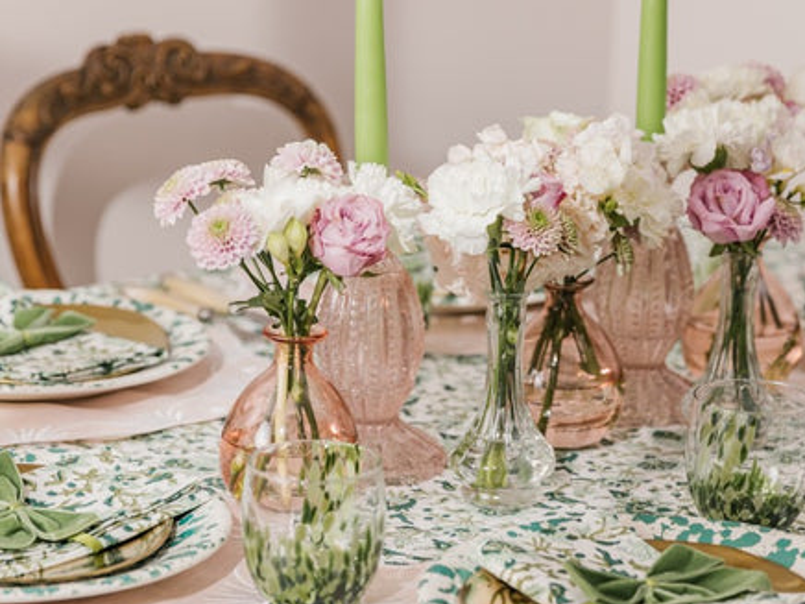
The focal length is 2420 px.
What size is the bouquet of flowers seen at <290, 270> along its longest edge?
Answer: 23 centimeters, roughly.
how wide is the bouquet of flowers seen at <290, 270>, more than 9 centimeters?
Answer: Yes.
